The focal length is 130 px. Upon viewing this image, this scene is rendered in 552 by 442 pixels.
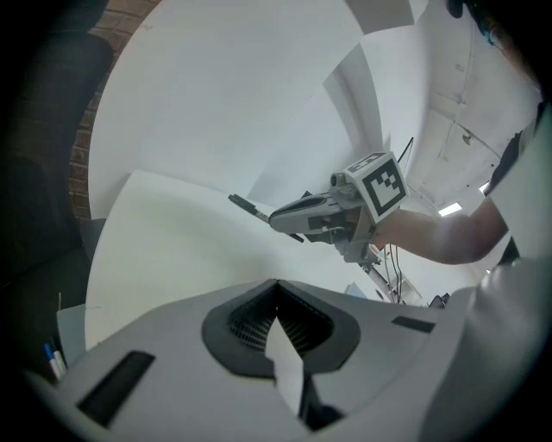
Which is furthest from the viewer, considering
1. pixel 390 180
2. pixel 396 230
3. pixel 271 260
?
pixel 271 260

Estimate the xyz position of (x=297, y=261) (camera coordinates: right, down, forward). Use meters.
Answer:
(0.050, 0.100, 0.290)

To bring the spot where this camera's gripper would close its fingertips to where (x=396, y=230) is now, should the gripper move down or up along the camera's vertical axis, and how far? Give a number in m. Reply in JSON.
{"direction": "up", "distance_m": 0.037}

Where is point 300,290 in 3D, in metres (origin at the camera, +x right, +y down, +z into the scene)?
(0.018, 0.051, 0.084)

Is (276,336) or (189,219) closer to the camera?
(276,336)

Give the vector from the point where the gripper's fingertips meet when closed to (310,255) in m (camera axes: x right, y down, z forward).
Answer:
(0.089, 0.051, 0.242)

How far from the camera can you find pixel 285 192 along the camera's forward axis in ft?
2.472

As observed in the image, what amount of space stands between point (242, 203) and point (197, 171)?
0.565ft

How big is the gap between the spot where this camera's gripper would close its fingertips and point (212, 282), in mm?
92

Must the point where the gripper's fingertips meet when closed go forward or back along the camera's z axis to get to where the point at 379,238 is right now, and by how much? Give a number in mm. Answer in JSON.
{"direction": "forward", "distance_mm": 48}

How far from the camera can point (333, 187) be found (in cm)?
19.4

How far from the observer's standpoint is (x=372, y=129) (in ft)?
2.084

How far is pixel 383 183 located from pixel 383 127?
878 mm

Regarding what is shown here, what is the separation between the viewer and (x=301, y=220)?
17.0 cm

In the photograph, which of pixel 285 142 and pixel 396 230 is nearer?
pixel 396 230

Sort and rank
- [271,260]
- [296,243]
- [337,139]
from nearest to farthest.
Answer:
[271,260] → [296,243] → [337,139]

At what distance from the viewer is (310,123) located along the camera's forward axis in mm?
520

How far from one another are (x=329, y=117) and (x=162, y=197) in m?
0.766

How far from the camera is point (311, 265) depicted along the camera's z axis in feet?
1.019

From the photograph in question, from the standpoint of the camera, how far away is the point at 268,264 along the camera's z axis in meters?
0.225

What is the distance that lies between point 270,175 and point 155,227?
0.549 m

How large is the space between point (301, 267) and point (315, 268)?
55mm

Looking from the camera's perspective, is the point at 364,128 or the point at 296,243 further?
the point at 364,128

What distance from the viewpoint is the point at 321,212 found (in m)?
0.158

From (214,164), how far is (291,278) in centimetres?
30.4

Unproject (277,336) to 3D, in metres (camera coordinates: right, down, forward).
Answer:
(0.002, 0.143, 0.125)

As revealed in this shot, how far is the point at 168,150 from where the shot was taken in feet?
0.666
